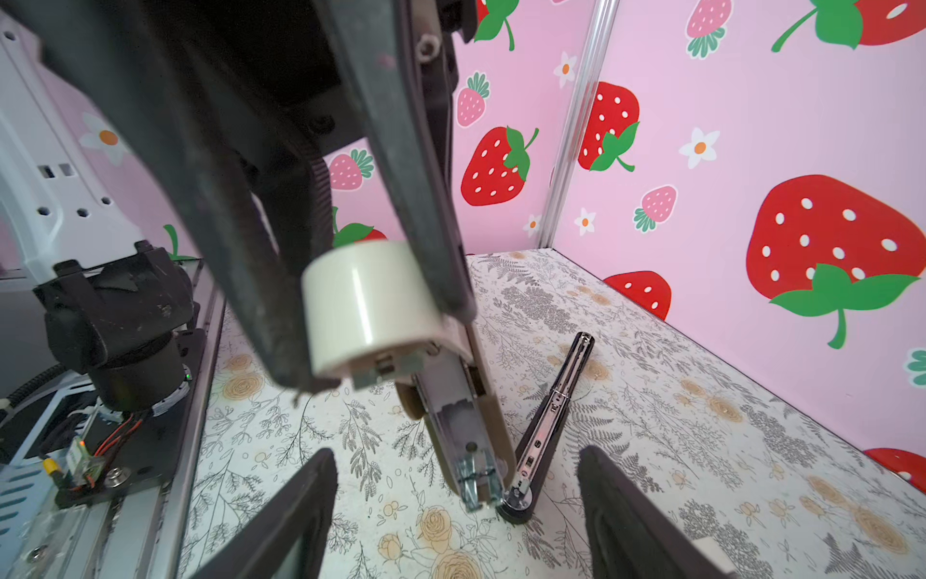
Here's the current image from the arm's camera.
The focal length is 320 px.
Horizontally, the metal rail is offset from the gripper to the right.
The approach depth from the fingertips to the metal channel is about 0.012m.
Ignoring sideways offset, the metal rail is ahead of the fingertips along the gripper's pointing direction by 0.193m.
